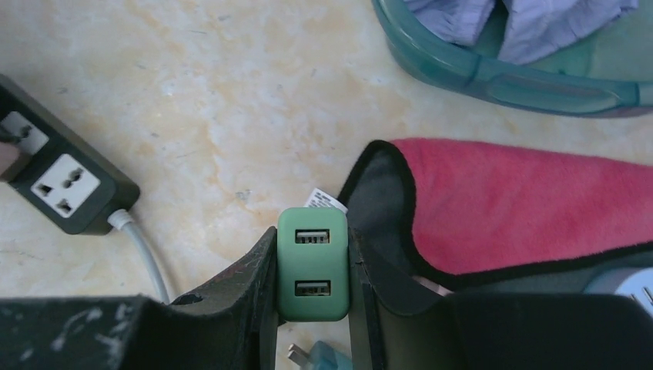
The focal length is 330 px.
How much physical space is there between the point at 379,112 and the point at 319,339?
18.7cm

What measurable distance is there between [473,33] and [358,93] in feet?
0.34

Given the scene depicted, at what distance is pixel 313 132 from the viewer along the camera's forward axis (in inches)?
10.79

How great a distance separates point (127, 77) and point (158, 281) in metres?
0.17

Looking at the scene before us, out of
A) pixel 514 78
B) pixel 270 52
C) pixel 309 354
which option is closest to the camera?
pixel 514 78

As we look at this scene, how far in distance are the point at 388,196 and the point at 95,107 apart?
0.814 ft

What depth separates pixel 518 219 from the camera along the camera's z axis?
0.26 metres

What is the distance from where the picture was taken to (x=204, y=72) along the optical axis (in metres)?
0.28

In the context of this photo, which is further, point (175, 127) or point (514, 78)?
point (175, 127)

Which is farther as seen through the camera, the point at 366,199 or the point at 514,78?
the point at 366,199

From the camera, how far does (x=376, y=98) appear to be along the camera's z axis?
0.28 meters

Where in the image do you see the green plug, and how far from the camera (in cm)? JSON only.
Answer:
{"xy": [312, 265], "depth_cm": 11.5}

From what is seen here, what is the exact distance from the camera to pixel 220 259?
0.26 m

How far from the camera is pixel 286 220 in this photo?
118 mm

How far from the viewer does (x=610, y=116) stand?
0.22 metres

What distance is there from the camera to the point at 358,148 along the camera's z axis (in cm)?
27.4

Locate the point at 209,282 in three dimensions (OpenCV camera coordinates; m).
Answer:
(-0.030, 0.025, 0.086)

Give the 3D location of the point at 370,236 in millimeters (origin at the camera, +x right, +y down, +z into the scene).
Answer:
(34, 38, 258)
